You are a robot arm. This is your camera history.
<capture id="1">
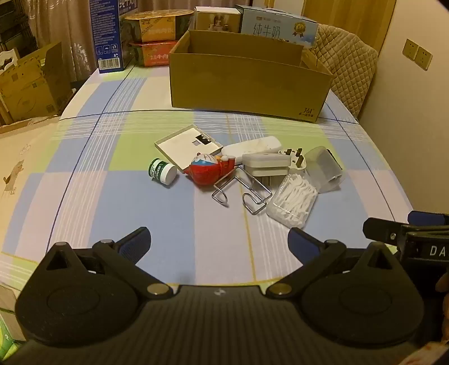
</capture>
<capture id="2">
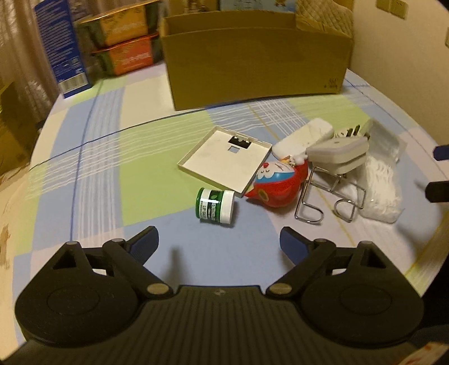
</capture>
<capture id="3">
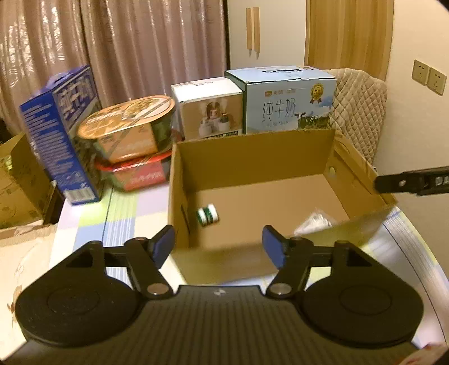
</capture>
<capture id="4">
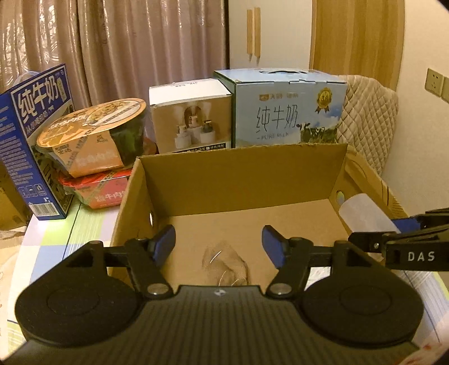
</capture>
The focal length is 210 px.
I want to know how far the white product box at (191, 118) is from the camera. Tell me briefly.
About 32.6 cm from the camera.
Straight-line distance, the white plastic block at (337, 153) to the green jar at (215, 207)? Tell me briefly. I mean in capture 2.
13.4 cm or so.
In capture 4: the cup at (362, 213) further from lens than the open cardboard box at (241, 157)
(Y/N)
N
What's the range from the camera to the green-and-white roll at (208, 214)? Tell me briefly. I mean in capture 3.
Close to 38.9 cm.
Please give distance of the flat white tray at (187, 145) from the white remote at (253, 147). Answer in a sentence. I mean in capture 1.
They're about 11.6 cm apart.
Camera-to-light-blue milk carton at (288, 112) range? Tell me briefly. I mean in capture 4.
36.8 cm, roughly.
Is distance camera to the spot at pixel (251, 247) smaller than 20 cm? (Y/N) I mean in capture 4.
N
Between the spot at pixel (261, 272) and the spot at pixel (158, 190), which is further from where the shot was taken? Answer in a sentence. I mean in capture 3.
The spot at pixel (158, 190) is the more distant one.
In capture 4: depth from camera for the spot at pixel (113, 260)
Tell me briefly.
8.5 cm, roughly.
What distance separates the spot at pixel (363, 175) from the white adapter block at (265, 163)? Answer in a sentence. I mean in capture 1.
That's roughly 24.6 cm.
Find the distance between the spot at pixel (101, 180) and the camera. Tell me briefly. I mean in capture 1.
Depth: 30.3 cm.
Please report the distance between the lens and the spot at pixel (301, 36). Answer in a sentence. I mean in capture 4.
The camera is 47.2 cm from the spot at pixel (301, 36).
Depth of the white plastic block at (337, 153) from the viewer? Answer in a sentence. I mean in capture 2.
It's about 18.8 cm away.
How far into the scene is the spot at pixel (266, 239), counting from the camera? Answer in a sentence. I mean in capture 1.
It's roughly 26.8 cm from the lens.
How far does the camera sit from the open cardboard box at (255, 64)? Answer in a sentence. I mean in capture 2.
The depth is 28.6 cm.
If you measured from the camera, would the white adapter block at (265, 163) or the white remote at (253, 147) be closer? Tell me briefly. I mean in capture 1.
The white adapter block.
